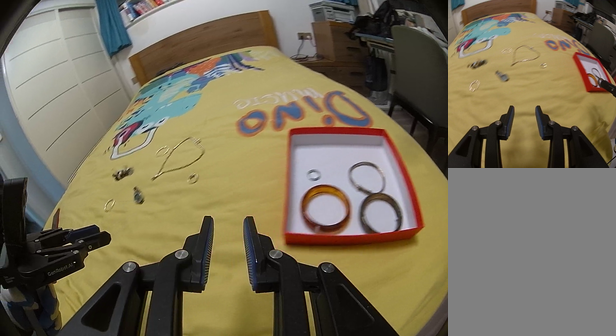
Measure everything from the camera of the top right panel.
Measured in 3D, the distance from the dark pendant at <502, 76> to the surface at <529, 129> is 7.1 in.
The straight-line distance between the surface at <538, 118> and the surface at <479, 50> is 17.1 in.
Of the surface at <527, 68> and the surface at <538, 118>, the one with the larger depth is the surface at <527, 68>.
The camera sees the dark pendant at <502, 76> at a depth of 9.8 in.
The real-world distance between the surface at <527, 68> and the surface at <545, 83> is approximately 3.3 in.
